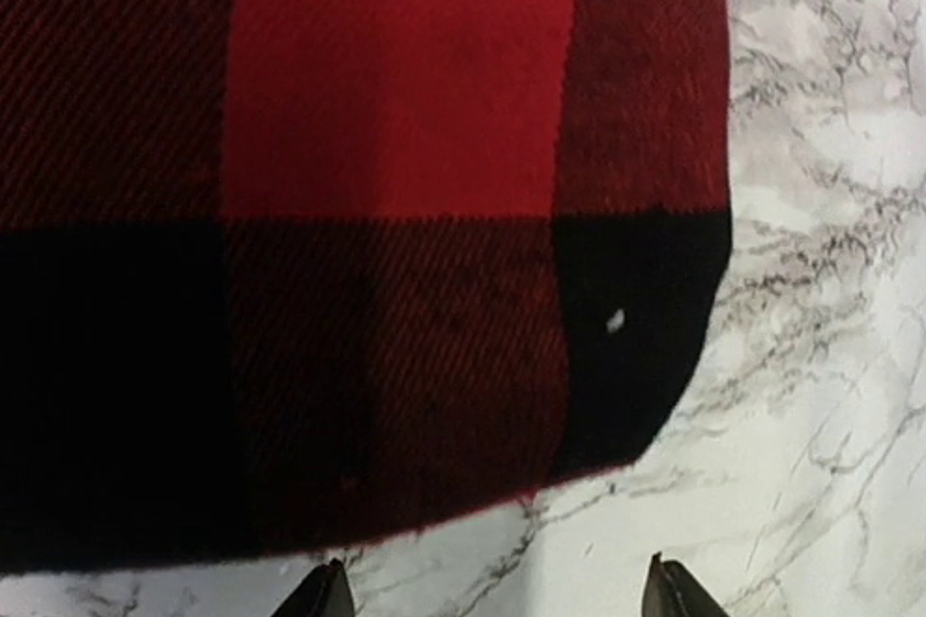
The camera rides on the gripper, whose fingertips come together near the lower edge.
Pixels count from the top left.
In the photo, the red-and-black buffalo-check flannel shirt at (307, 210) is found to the left of the gripper.
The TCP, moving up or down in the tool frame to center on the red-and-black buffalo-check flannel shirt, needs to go 6.8 centimetres up.
